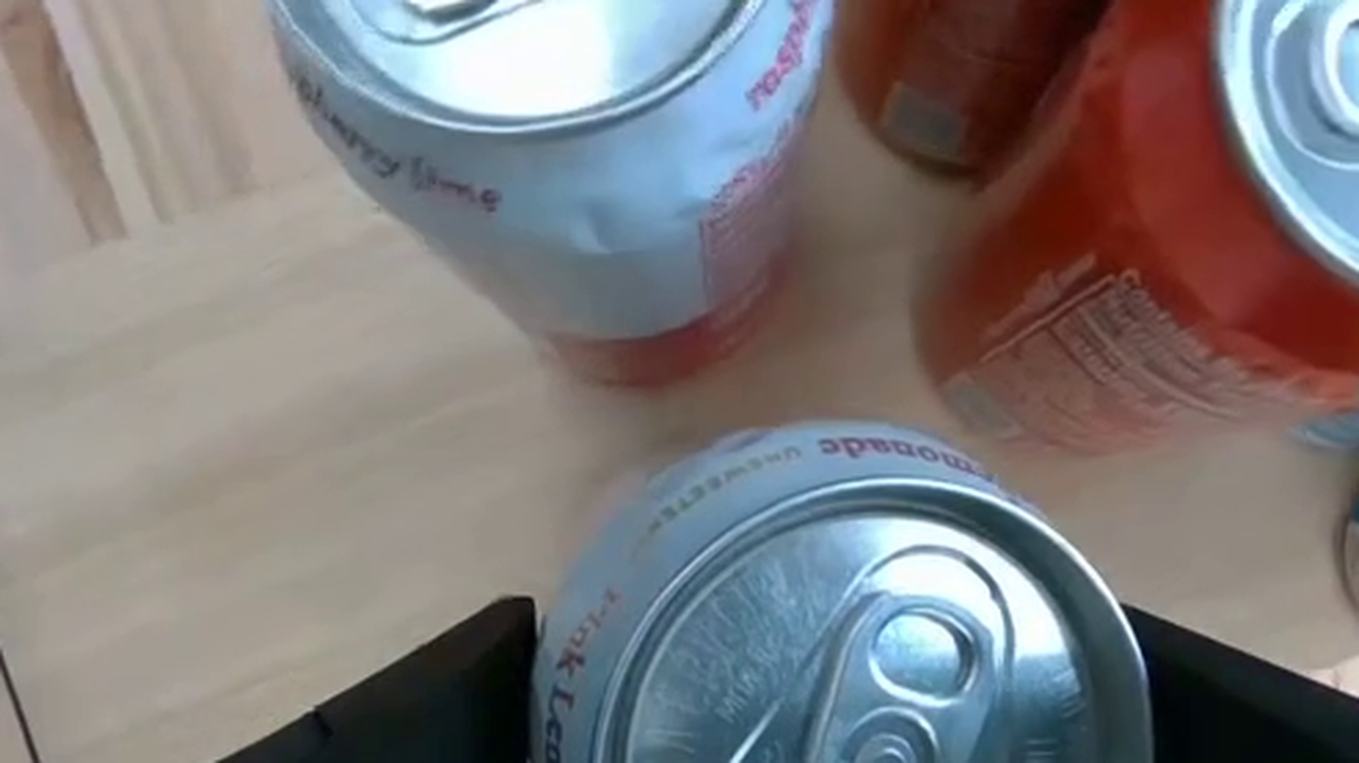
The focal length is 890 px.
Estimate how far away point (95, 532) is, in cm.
20.3
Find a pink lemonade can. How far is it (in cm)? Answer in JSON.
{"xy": [847, 695], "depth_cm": 8.1}
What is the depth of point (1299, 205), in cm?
8.7
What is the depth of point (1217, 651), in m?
0.088
